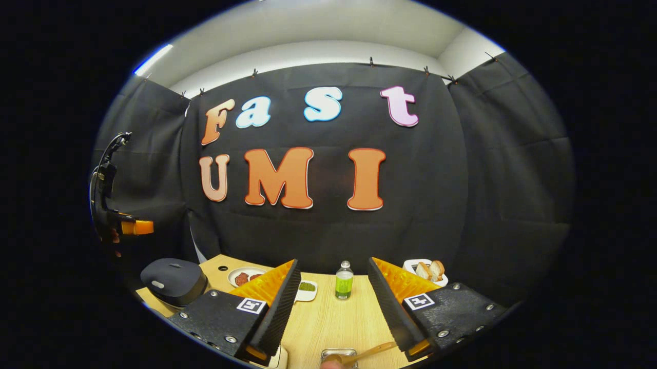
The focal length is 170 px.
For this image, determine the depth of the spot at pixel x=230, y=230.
793 mm.

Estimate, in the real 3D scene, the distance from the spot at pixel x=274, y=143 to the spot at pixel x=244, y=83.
585 mm.

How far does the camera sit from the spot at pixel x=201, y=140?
750 mm.

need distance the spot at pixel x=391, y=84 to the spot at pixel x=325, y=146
553 mm.

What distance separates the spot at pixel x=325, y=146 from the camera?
711 mm.

